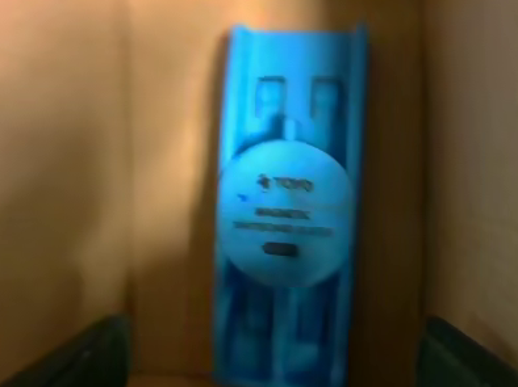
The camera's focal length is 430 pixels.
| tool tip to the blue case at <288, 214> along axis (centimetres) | 6.4 |
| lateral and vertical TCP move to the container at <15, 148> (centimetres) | left: 7.9; up: 2.4 |
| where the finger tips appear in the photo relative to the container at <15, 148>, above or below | below |
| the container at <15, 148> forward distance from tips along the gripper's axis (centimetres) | 5.5 |
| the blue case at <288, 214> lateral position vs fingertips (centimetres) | right: 0.8 |
